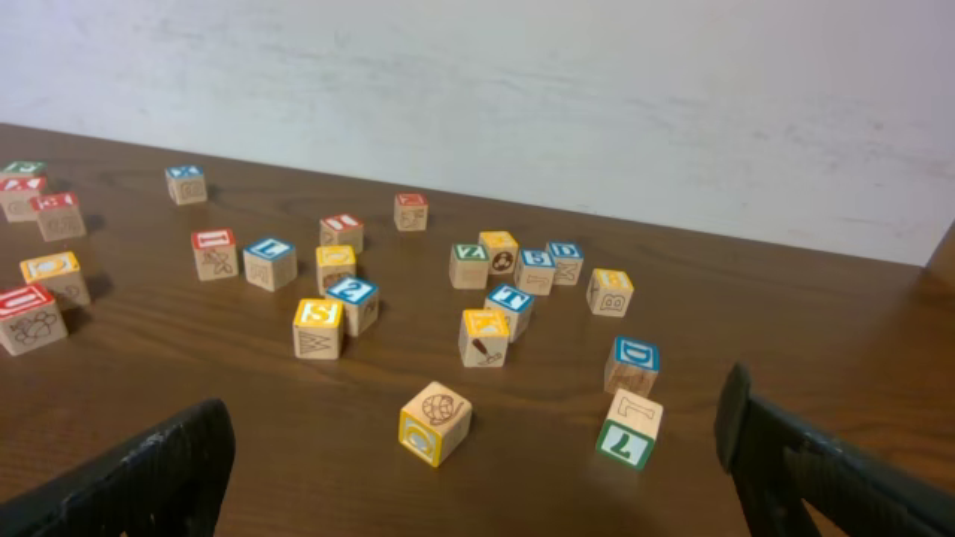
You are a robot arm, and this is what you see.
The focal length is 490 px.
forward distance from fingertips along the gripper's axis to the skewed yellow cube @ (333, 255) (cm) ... 29.0
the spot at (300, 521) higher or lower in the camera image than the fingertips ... lower
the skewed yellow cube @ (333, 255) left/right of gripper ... left
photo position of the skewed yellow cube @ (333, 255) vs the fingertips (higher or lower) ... higher
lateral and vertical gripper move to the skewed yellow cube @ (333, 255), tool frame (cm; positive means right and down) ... -11.5, 8.5
